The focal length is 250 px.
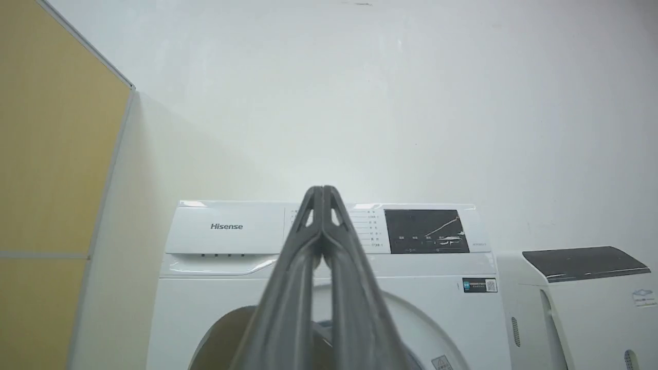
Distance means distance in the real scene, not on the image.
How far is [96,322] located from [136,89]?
33.73 inches

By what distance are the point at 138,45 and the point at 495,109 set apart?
1510mm

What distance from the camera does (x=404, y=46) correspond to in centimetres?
106.7

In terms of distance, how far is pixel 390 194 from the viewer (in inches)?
36.06

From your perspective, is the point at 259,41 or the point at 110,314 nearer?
the point at 110,314

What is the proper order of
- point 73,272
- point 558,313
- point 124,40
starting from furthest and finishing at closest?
point 124,40, point 73,272, point 558,313

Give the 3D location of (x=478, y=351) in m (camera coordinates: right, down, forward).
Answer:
(0.264, 0.297, 0.414)

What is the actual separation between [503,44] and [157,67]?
1.50 meters

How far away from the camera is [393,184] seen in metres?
0.93

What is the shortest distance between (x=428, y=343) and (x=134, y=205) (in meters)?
0.99

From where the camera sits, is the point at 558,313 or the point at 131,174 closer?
the point at 558,313

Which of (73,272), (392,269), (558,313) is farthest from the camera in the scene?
(73,272)

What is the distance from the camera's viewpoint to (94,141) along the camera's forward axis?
2.632 ft

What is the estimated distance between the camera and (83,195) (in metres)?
0.77

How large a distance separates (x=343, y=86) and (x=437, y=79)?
1.293ft

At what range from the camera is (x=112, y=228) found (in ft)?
2.83

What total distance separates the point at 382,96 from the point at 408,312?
807 mm

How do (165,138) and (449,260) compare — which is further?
(165,138)

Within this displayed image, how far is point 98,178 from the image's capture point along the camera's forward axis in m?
0.84

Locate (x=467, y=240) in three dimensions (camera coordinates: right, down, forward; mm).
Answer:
(271, 116, 470)

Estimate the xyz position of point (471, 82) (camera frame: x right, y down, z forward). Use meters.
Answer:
(0.615, -0.404, 1.032)

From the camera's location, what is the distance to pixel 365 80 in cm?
102.2

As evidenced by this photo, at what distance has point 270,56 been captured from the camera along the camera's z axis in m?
1.03
